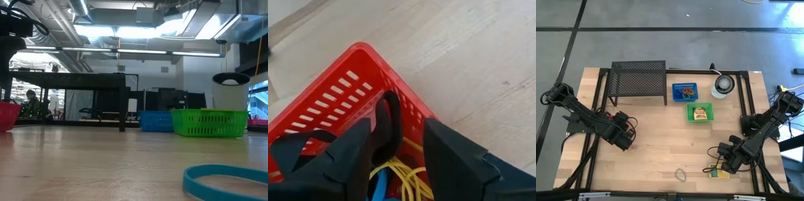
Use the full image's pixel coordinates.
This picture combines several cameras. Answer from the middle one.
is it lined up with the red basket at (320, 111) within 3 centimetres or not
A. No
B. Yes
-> A. No
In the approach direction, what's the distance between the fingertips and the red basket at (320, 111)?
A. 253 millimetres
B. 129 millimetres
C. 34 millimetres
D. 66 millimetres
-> D. 66 millimetres
